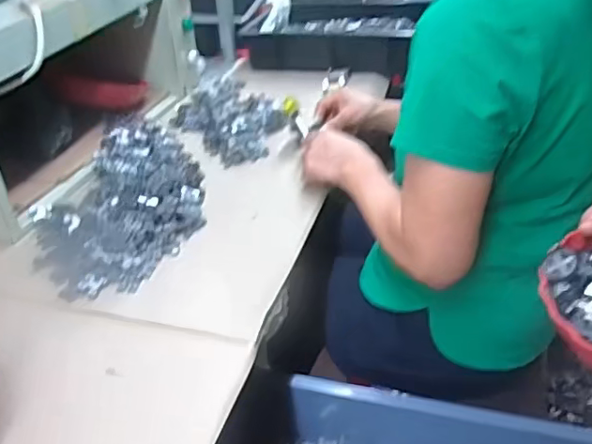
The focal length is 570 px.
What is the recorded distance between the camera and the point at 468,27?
60.6 cm

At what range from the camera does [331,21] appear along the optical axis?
1.619 m

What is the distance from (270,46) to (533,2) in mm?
862

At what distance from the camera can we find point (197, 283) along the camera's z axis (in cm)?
75.2

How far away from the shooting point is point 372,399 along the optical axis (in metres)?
0.787

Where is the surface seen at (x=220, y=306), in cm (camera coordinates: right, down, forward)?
(-9.5, 10.7, 70.9)

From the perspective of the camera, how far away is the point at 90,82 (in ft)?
3.662

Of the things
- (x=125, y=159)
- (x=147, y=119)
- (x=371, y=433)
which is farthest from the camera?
(x=147, y=119)

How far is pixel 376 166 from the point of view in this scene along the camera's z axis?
2.714ft

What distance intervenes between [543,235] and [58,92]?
0.850m

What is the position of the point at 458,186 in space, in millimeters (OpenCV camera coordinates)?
(175, -36, 650)

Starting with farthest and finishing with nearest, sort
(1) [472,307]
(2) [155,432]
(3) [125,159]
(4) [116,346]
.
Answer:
(3) [125,159], (1) [472,307], (4) [116,346], (2) [155,432]

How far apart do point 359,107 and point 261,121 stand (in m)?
0.198

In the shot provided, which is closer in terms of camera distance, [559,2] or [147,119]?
[559,2]

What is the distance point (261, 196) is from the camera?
91.1 centimetres

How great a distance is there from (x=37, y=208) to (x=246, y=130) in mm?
413

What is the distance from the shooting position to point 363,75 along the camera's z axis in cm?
137.5

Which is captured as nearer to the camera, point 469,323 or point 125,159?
point 469,323

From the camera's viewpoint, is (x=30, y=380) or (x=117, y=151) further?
(x=117, y=151)

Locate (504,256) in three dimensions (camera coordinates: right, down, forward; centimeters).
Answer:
(24.9, 4.4, 71.7)

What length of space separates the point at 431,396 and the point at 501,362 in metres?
0.124

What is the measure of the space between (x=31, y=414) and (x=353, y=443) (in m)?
0.469

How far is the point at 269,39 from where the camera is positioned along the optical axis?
1407 mm
